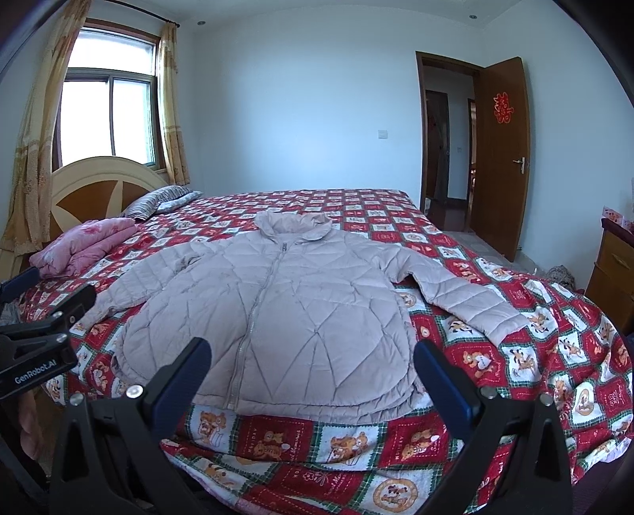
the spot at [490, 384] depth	225 mm
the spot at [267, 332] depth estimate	355 mm
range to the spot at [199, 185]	2604 mm
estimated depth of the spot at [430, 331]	368 mm
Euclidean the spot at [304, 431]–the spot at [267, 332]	157 mm
